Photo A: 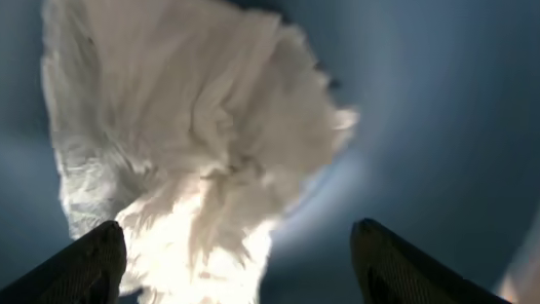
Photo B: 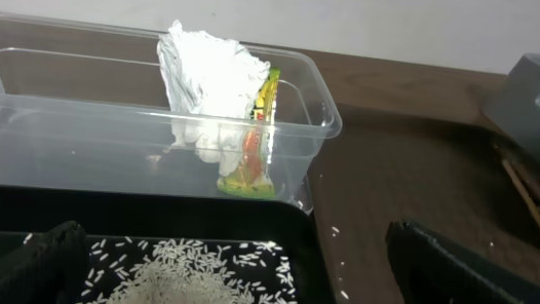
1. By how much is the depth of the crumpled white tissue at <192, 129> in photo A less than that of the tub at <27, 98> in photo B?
11.2 cm
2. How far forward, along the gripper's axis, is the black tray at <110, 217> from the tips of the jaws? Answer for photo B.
12.4 cm
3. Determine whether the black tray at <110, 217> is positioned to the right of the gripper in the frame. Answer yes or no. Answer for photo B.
no
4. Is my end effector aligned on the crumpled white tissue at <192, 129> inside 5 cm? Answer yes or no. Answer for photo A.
yes
